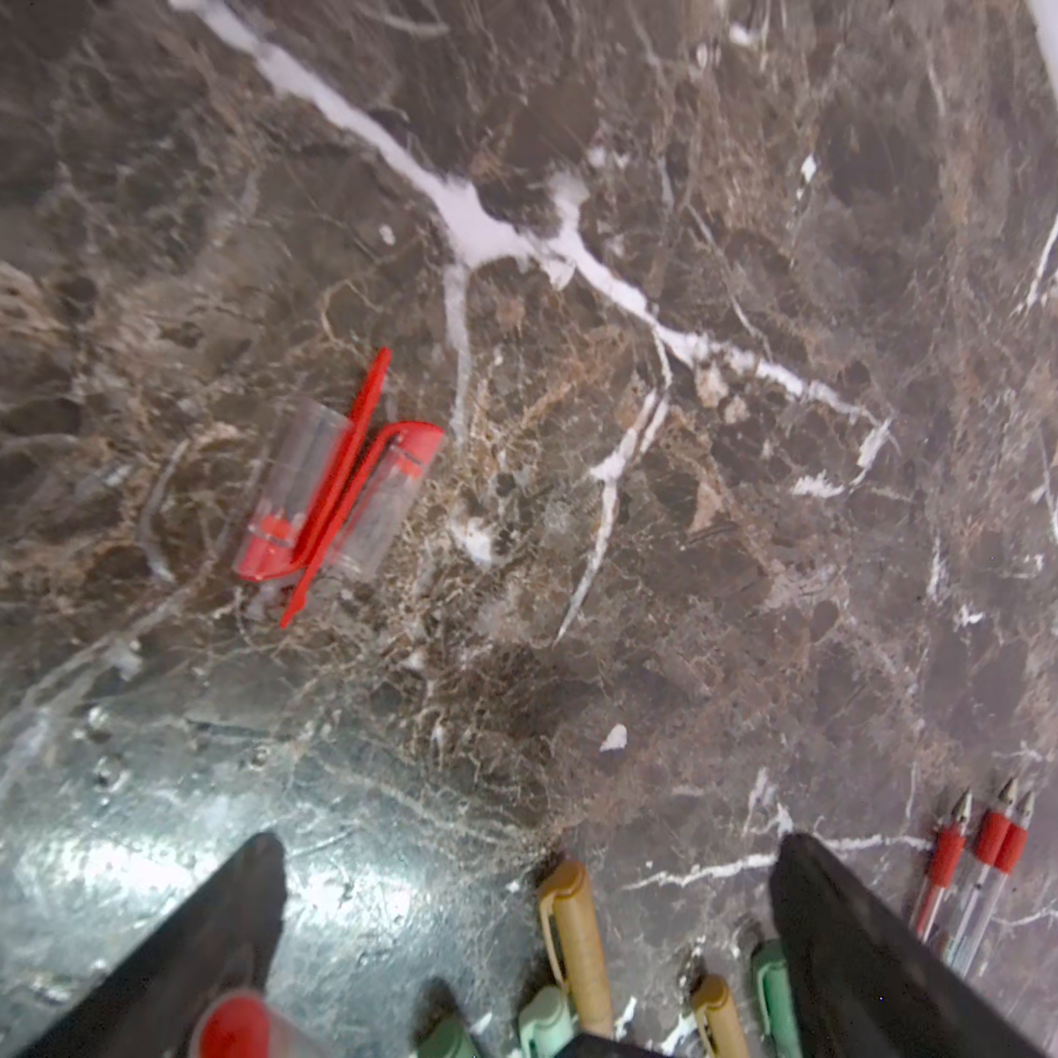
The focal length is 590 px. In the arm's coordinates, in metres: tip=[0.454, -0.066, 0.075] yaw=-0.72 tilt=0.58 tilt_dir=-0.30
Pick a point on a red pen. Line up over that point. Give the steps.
Red pen: at (950, 839)
Spot straight below the gripper: (399, 690)
Offset right in the picture ≈ 0.299 m
Offset up in the picture ≈ -0.165 m
Picture right, in the arm's axes = (cos(yaw), sin(yaw)) = (cos(-0.72), sin(-0.72)) = (0.752, -0.659)
Picture up, in the arm's axes = (-sin(yaw), cos(yaw)) = (0.659, 0.752)
Move = offset right × picture right + offset up × picture up = 0.299 × (0.752, -0.659) + (-0.165) × (0.659, 0.752) = (0.116, -0.321) m
New position = tip + move = (0.454, -0.066) + (0.116, -0.321) = (0.570, -0.387) m
Distance to move = √(0.116² + (-0.321)²) = 0.341 m
Already lined up (within 0.02 m)? 0.341 ≥ 0.02, so no
